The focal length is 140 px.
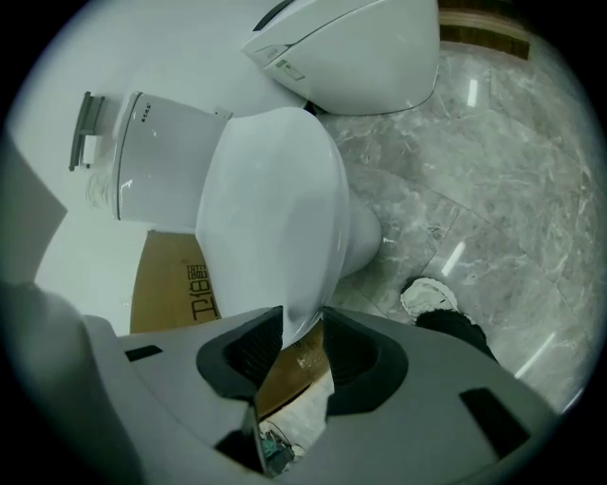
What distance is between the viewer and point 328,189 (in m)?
0.11

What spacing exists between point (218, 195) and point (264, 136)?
0.487 ft

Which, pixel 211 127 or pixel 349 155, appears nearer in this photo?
pixel 211 127

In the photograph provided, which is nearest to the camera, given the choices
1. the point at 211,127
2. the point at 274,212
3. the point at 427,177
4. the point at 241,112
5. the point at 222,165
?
the point at 274,212

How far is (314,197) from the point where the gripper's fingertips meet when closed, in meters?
0.09

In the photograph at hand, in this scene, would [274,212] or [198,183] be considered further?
[198,183]

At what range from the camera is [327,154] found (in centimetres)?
10.9

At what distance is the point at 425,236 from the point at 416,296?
0.17 m

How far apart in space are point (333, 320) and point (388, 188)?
478mm

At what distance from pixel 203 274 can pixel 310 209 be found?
1.862 ft

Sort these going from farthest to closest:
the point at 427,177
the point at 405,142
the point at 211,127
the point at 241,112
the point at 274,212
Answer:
the point at 241,112 → the point at 405,142 → the point at 427,177 → the point at 211,127 → the point at 274,212

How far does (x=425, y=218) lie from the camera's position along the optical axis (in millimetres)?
342

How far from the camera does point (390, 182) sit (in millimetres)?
419

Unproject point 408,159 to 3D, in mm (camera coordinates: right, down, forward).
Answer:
(344, -265, 374)

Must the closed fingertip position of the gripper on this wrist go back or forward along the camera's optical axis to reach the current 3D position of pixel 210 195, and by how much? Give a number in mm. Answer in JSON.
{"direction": "forward", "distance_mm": 183}

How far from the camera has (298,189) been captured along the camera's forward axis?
0.12 meters

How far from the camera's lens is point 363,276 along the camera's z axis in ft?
1.52

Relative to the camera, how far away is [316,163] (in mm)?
115

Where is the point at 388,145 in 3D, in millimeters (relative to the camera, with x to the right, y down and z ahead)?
(305, -342, 418)

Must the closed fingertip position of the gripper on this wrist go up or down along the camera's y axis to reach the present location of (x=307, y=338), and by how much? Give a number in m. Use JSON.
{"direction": "down", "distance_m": 0.298}

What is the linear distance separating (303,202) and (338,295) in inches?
19.36

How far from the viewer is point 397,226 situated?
39.8 centimetres

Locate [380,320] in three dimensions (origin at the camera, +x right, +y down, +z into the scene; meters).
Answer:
(0.049, 0.051, 0.077)

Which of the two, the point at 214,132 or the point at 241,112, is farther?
the point at 241,112

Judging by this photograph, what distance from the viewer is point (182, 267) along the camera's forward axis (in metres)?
0.46

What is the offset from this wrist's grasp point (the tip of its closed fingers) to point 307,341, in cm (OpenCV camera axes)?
(2.0, 30.3, 33.0)

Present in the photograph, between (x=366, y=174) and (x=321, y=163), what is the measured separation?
1.512 feet
